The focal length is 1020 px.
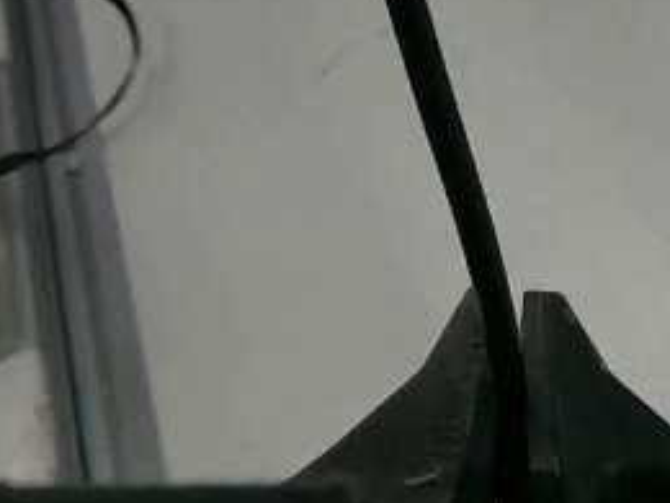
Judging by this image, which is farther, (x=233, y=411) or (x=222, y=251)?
(x=222, y=251)

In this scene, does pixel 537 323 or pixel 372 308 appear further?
pixel 372 308

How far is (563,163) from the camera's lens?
0.40 meters

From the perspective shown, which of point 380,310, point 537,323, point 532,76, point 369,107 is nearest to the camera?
point 537,323

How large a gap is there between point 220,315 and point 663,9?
8.99 inches

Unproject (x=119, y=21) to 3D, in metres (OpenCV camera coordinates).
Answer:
(-0.116, -0.126, 0.572)

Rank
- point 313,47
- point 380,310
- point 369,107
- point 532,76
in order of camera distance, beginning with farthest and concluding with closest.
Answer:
point 313,47 → point 369,107 → point 532,76 → point 380,310

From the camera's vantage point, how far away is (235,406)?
0.40 m

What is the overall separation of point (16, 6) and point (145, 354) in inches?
10.84

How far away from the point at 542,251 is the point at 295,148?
0.14 metres

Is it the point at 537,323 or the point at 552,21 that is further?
the point at 552,21

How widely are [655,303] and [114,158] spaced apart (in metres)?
0.28

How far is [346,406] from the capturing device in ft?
1.25

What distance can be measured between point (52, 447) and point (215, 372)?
0.218 ft

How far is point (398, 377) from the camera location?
38.0 centimetres

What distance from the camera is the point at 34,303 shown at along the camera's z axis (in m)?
0.47

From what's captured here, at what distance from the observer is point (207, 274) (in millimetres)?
446

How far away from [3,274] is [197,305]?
97 millimetres

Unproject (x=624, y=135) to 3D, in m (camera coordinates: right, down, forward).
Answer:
(0.116, -0.046, 0.394)

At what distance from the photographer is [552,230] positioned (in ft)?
1.26

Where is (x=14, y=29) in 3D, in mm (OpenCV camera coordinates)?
(-176, -124, 593)

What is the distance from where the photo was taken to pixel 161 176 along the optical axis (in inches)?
19.32

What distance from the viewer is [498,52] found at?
1.465 ft
